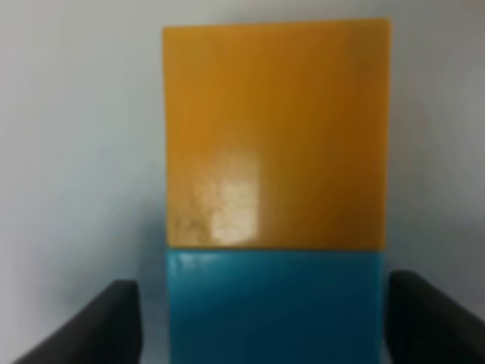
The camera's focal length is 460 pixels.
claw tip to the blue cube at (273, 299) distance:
2.7 cm
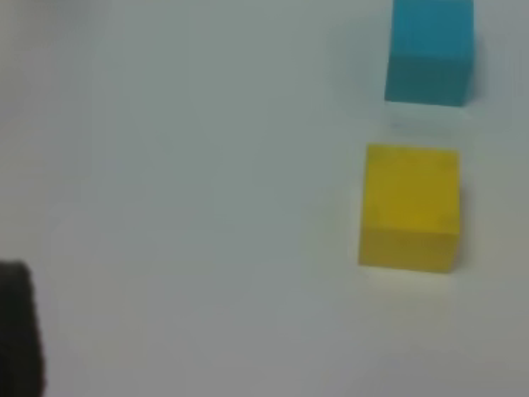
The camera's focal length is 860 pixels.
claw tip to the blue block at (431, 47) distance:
30.9 cm
